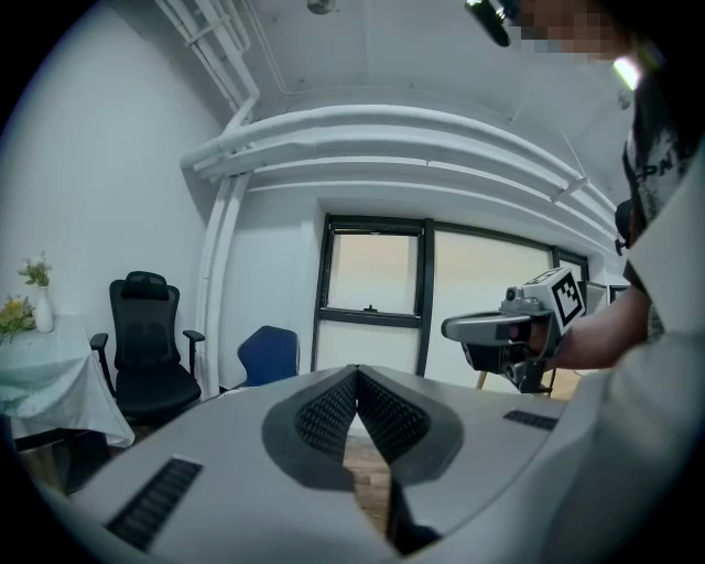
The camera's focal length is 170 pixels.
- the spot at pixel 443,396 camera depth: 0.2 feet
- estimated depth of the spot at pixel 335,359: 4.6 feet
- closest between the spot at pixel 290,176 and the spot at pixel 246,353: The spot at pixel 246,353
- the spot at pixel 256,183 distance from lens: 4.3 feet
